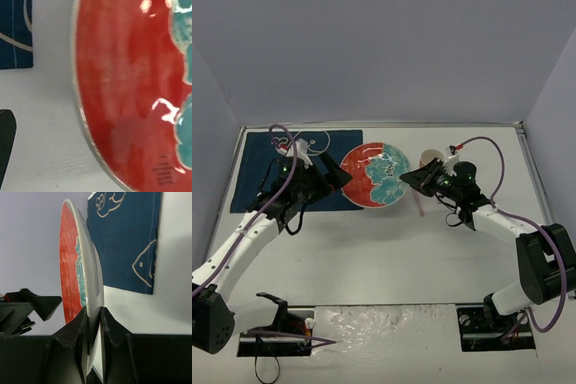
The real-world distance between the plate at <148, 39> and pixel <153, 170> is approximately 2.8 inches.
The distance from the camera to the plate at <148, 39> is 6.9 inches.
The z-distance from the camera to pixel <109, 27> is 6.1 inches.
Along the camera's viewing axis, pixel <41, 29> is 13.5 inches out.
